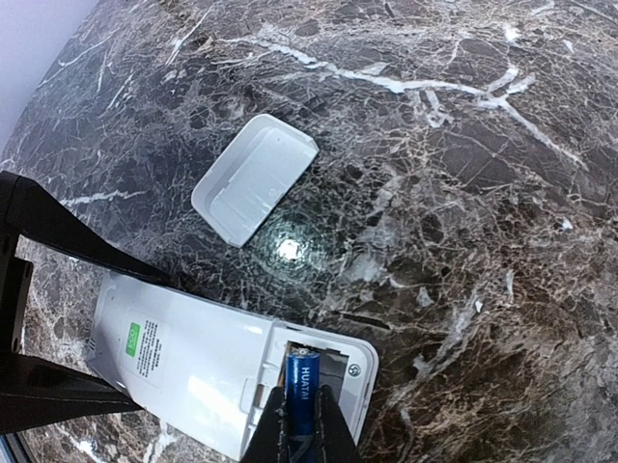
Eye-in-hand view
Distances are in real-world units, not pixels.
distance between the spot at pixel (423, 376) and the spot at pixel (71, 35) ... 771mm
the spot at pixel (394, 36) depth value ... 146mm
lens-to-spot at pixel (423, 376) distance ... 98mm
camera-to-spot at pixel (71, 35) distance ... 476mm
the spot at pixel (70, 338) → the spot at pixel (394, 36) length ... 268mm
